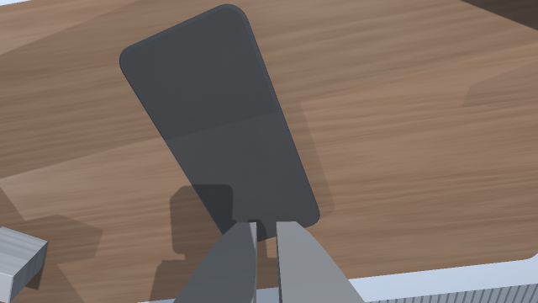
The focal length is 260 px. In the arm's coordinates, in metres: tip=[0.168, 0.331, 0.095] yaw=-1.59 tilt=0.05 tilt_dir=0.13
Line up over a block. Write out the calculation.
Block: at (18, 261)
Spot straight below the gripper: (265, 154)
Error right in the image ≈ -0.175 m
Error up in the image ≈ -0.074 m
Image right, in the arm's axes = (cos(yaw), sin(yaw)) = (cos(-1.59), sin(-1.59)) = (-0.019, -1.000)
Image up, in the arm's axes = (-sin(yaw), cos(yaw)) = (1.000, -0.019)
Move = error right · image right + error up · image up = -0.175 · (-0.019, -1.000) + (-0.074) · (1.000, -0.019) = (-0.071, 0.176) m
Goal = tip + move = (0.168, 0.331) + (-0.071, 0.176) = (0.097, 0.507) m
Distance to move = √((-0.071)² + 0.176²) = 0.190 m
Lined up to begin with (within 0.02 m)? 0.190 ≥ 0.02, so no
